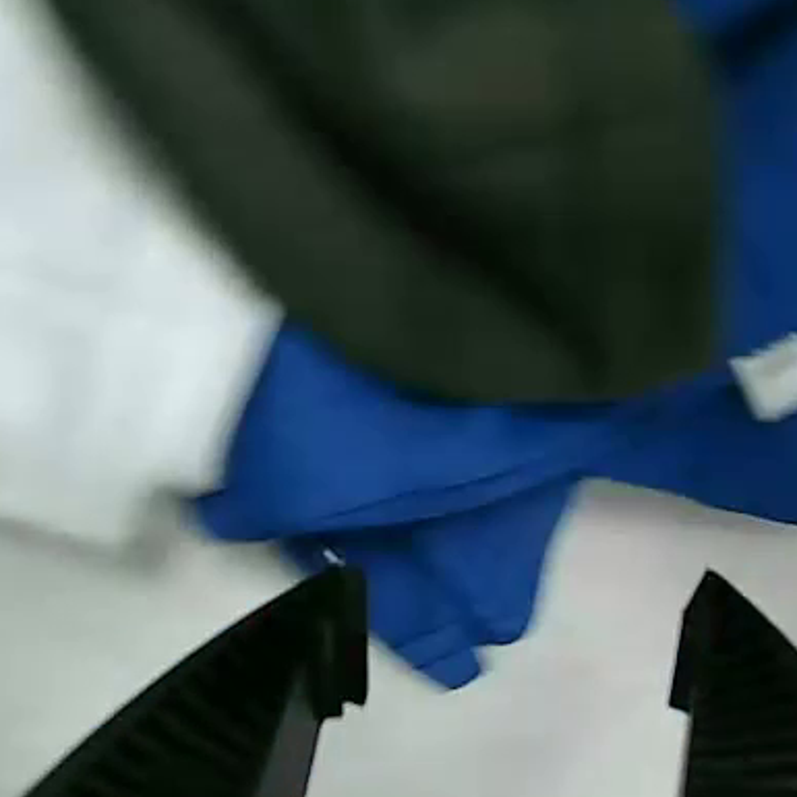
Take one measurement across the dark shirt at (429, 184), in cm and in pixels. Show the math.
Real span ≈ 9.9 cm
Endpoints: (174, 184), (717, 184)
Span in pixels = 717 − 174 = 543 px
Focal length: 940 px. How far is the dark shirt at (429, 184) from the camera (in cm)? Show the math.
Depth = focal length × real span / span in pixels = 940 × 9.9 / 543 = 17.1 cm
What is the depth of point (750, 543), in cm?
20.1
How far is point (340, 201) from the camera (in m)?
0.177
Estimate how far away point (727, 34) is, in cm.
16.1
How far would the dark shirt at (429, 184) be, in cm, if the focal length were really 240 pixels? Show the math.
Depth = focal length × real span / span in pixels = 240 × 9.9 / 543 = 4.4 cm
